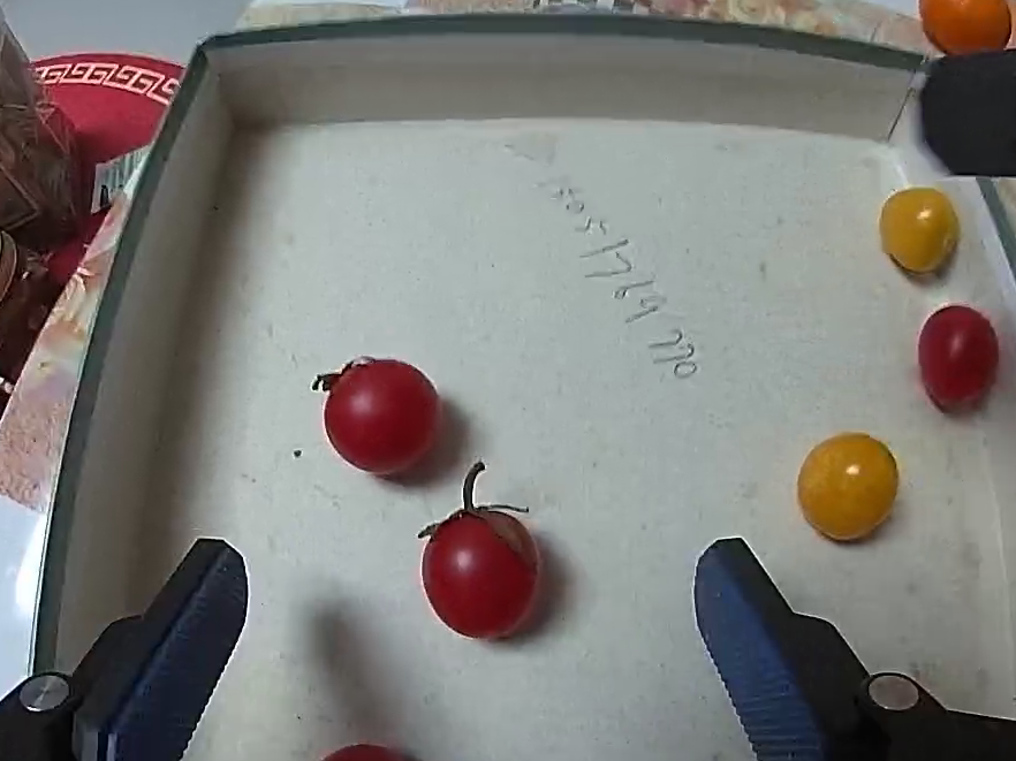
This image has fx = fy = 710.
If the yellow cherry tomato located at (851, 473) stays put and the red cherry tomato located at (384, 405) is nudged sideways toward it, is the red cherry tomato located at (384, 405) nudged left or right?
right

Would moving the yellow cherry tomato located at (851, 473) rightward in the camera view bring it horizontally closer to the red cherry tomato located at (384, 405)?
no

